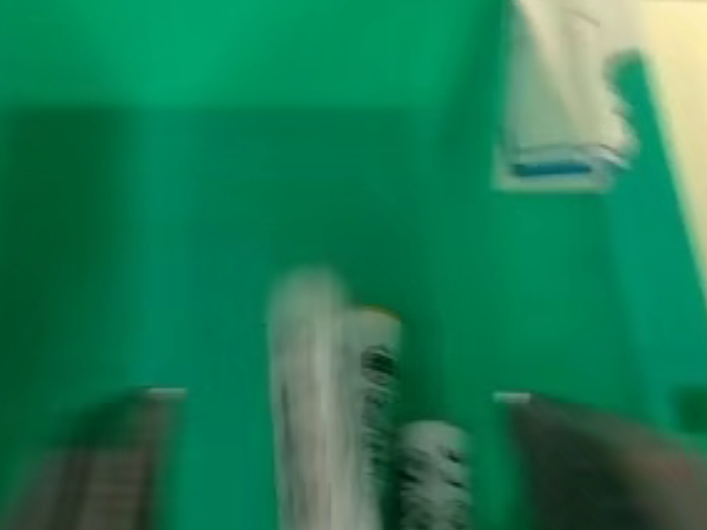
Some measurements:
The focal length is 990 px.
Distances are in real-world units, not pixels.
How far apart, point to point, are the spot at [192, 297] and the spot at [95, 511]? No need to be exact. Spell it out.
eighteen centimetres

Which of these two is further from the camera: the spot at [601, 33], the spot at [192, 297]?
the spot at [192, 297]

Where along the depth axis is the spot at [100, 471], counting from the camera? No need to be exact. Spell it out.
seven centimetres

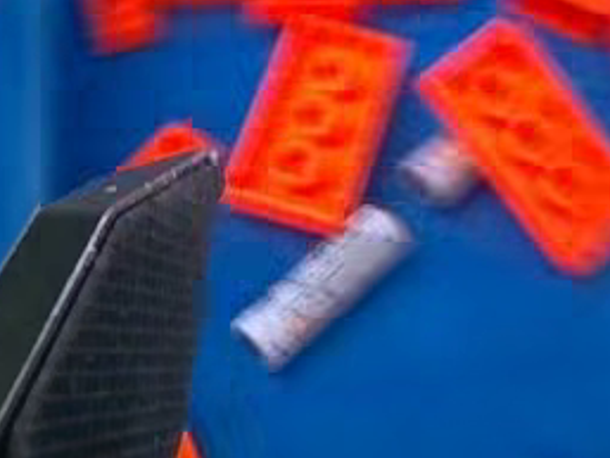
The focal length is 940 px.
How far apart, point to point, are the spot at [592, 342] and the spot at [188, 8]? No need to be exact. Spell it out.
fifteen centimetres

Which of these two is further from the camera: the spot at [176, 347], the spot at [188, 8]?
the spot at [188, 8]

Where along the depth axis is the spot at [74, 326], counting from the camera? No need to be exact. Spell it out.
seven centimetres

